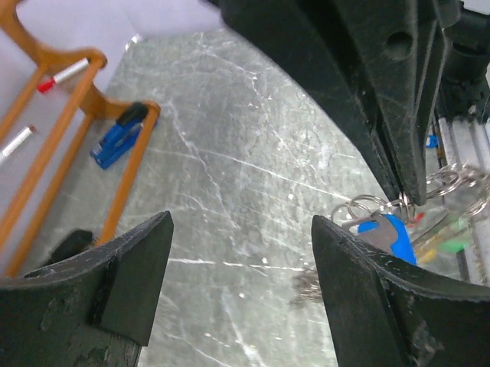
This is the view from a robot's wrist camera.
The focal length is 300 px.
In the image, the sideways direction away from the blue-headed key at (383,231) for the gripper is left.
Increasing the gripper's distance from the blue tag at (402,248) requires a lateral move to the left.
